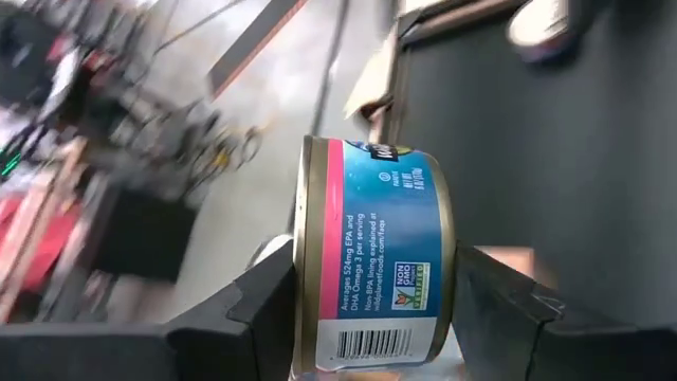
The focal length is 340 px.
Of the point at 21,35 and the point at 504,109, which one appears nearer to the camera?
the point at 504,109

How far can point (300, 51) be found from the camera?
259.6 centimetres

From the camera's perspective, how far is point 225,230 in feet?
7.75

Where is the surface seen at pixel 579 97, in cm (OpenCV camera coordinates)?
(32.0, -12.9, 45.6)

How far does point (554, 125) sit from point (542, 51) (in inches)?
4.37

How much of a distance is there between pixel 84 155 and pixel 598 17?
111.56 inches

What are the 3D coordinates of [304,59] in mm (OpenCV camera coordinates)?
(-276, -989, 2526)

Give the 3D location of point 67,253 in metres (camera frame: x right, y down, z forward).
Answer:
(-1.810, 0.393, 2.236)

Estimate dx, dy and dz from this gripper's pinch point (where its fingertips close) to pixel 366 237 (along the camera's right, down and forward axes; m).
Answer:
(-0.003, -0.007, -0.015)

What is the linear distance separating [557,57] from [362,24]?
1992 mm

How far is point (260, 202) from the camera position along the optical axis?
2.24m

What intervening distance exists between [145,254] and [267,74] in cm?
162.7

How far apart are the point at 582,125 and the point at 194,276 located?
245.9 centimetres

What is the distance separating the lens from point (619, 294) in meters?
0.37

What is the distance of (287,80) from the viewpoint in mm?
2563

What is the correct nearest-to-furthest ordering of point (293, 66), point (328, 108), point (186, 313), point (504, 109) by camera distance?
point (186, 313) → point (504, 109) → point (328, 108) → point (293, 66)

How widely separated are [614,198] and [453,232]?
0.41m

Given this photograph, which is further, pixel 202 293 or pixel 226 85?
pixel 226 85

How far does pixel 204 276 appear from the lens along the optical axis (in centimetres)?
231.4

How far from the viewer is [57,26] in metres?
2.35

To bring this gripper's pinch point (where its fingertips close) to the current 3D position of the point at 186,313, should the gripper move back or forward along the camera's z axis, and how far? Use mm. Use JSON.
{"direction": "back", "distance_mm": 48}

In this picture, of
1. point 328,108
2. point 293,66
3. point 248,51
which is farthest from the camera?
point 248,51

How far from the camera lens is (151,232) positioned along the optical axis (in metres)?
2.36

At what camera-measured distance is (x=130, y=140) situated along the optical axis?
2.91 metres

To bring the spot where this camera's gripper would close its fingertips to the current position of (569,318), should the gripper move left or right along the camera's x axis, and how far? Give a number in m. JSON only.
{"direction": "right", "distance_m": 0.030}

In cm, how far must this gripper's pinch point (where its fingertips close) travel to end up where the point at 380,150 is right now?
3.4

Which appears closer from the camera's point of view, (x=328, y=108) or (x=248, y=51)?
(x=328, y=108)
